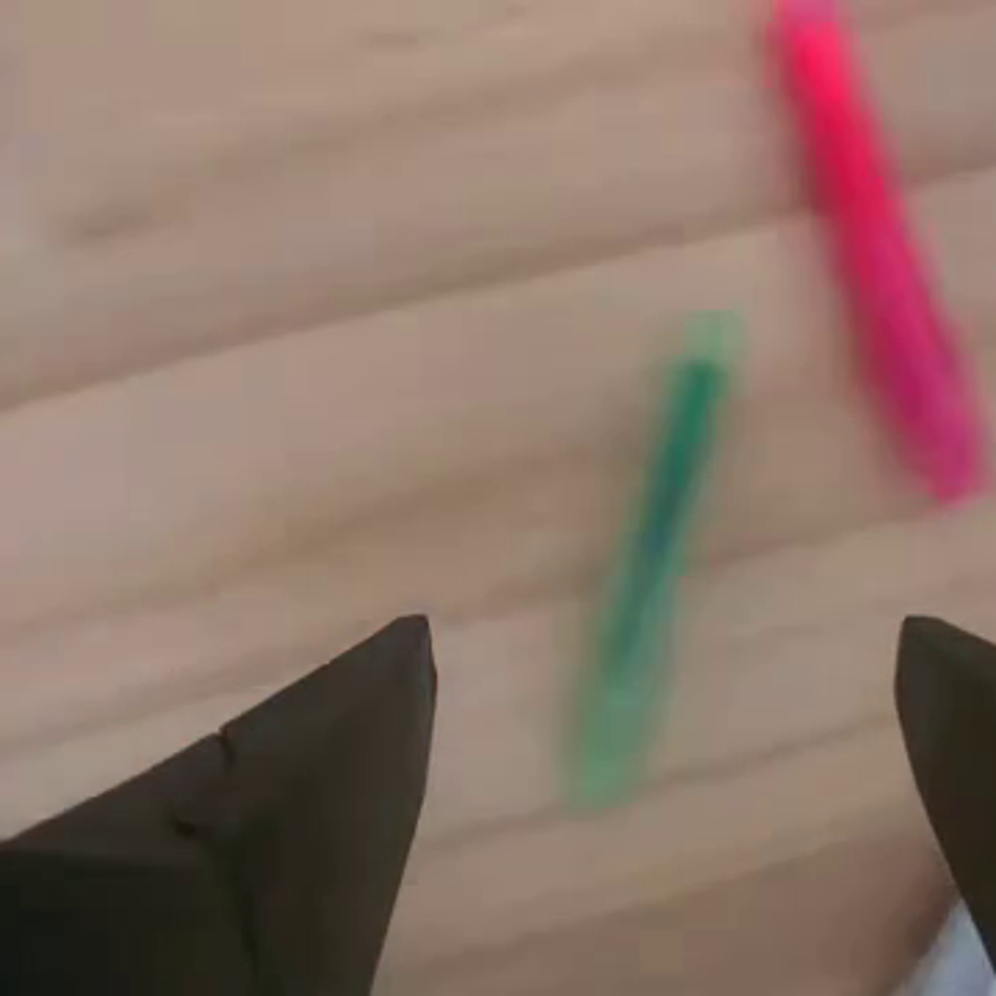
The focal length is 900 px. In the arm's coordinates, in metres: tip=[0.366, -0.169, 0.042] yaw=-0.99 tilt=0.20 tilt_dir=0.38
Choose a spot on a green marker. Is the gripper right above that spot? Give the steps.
Green marker: at (651, 565)
Going straight down, the gripper lands at: (635, 565)
Gap right in the image ≈ 0.002 m
Gap up in the image ≈ 0.000 m
Image right, in the arm's axes = (cos(yaw), sin(yaw)) = (cos(-0.99), sin(-0.99)) = (0.549, -0.836)
Image up, in the arm's axes = (-sin(yaw), cos(yaw)) = (0.836, 0.549)
Move = gap right × image right + gap up × image up = 0.002 × (0.549, -0.836) + 0.000 × (0.836, 0.549) = (0.001, -0.002) m
New position = tip + move = (0.366, -0.169) + (0.001, -0.002) = (0.367, -0.171) m
Distance to move = √(0.001² + (-0.002)²) = 0.002 m
Lined up (within 0.02 m)? 0.002 < 0.02, so yes
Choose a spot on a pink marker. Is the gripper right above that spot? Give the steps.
Pink marker: at (878, 253)
Going straight down, the gripper lands at: (635, 565)
Gap right in the image ≈ 0.040 m
Gap up in the image ≈ 0.054 m
Image right, in the arm's axes = (cos(yaw), sin(yaw)) = (cos(-0.99), sin(-0.99)) = (0.549, -0.836)
Image up, in the arm's axes = (-sin(yaw), cos(yaw)) = (0.836, 0.549)
Move = gap right × image right + gap up × image up = 0.040 × (0.549, -0.836) + 0.054 × (0.836, 0.549) = (0.067, -0.004) m
New position = tip + move = (0.366, -0.169) + (0.067, -0.004) = (0.433, -0.173) m
Distance to move = √(0.067² + (-0.004)²) = 0.067 m
Lined up (within 0.02 m)? 0.067 ≥ 0.02, so no
